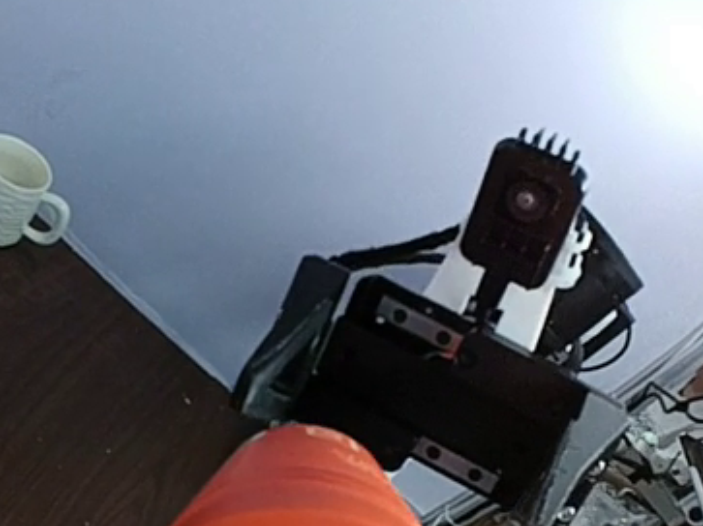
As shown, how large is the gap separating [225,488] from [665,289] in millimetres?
748

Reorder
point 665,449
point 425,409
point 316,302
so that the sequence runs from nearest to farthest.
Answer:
point 316,302
point 425,409
point 665,449

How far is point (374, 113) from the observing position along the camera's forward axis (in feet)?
2.32

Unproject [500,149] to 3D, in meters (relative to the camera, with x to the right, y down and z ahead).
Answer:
(0.051, -0.039, 0.219)

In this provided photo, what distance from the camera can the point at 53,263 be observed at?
27.51 inches

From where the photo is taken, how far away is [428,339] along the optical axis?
252mm

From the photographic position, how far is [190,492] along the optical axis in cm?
62.0

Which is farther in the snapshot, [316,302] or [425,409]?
[425,409]

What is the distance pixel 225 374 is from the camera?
0.85 m

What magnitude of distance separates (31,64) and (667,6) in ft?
2.48

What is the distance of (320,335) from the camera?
0.804 feet

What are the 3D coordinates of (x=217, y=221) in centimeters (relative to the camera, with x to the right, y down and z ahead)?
(-16.1, -5.1, 77.4)

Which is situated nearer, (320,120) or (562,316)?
(562,316)

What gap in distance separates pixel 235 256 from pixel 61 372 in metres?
0.27

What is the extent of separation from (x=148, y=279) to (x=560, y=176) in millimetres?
687

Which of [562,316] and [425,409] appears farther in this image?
[562,316]

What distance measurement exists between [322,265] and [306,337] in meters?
0.03

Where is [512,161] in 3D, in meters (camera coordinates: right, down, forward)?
(0.055, -0.035, 0.218)

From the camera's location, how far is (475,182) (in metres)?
0.72

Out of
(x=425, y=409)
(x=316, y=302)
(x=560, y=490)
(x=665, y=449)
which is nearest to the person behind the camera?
(x=560, y=490)

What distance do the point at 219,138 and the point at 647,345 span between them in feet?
1.89

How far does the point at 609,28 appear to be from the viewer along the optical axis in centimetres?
63.8

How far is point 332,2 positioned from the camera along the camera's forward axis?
67.2 centimetres
